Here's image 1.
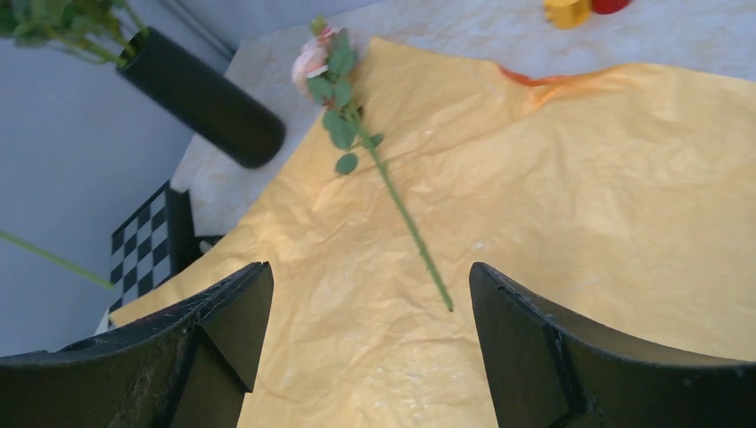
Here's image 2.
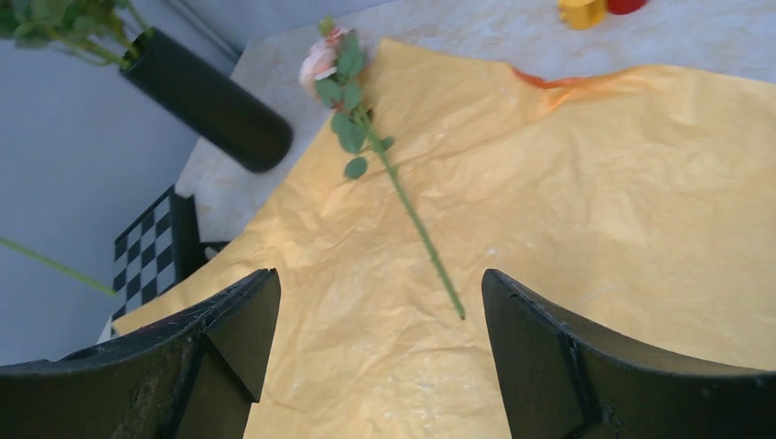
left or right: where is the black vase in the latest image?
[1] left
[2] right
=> 1
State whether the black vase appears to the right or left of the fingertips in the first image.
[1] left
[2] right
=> 1
